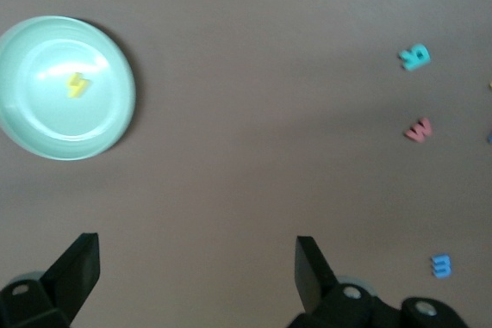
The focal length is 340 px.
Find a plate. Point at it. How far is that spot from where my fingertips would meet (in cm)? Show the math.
Where the fingertips would meet: pixel (197, 252), depth ~ 16.4 cm
Plate: pixel (59, 88), depth ~ 47.4 cm
Forward = object depth - fingertip depth = 47.4 - 16.4 = 31.0 cm
Right of the fingertips ~ -21.6 cm
Down from the fingertips ~ -11.6 cm
Total distance = sqrt(forward**2 + right**2 + down**2) = sqrt(31.0**2 + (-21.6)**2 + (-11.6)**2) = 39.5 cm
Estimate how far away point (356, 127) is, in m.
0.496
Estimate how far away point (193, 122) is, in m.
0.492
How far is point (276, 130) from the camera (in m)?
0.496
